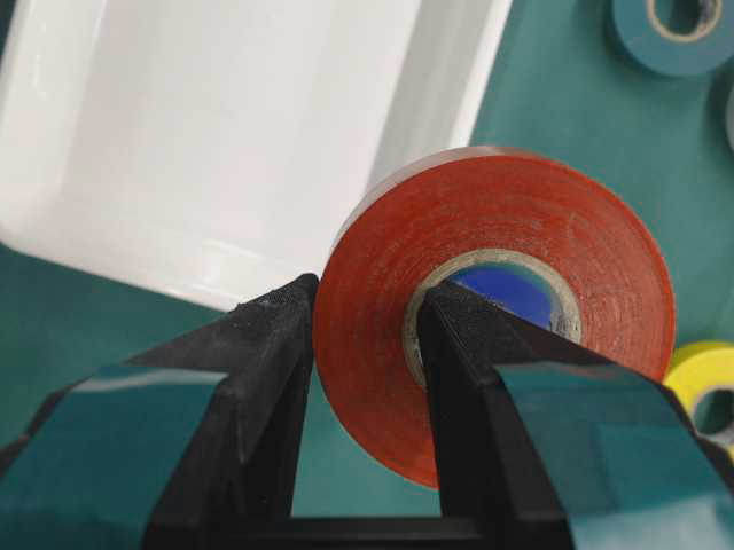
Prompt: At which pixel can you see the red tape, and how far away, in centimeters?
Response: 525,206, 14.0 cm

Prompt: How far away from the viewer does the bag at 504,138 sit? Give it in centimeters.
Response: bag not found

